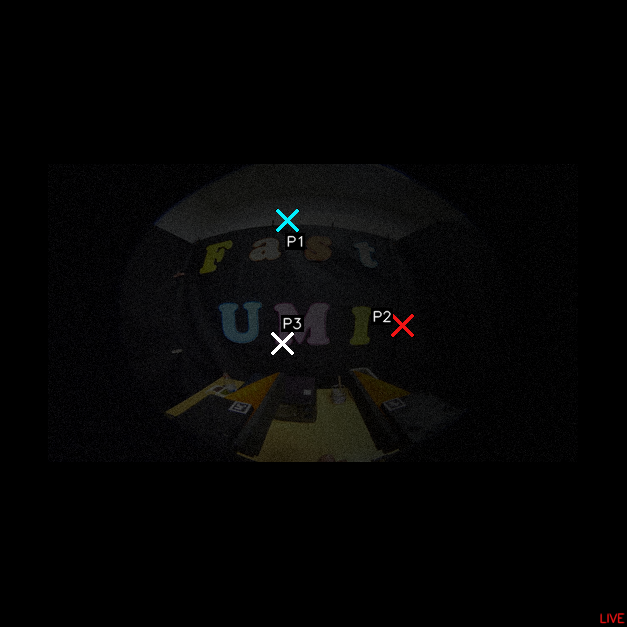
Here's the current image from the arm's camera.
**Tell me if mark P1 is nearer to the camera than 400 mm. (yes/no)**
no

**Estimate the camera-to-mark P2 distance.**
about 882 mm

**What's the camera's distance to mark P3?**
about 849 mm

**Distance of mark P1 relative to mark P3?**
about 1171 mm

